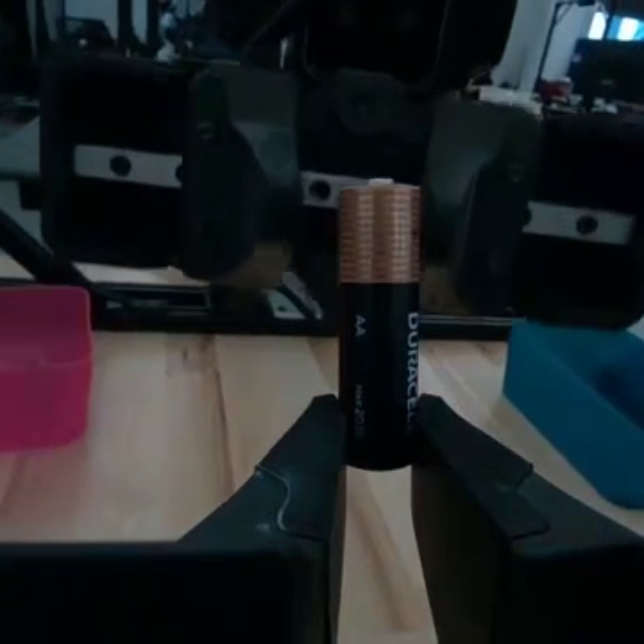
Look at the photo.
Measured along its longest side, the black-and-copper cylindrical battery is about 5.0 cm.
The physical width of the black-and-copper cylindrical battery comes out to 1.4 cm.
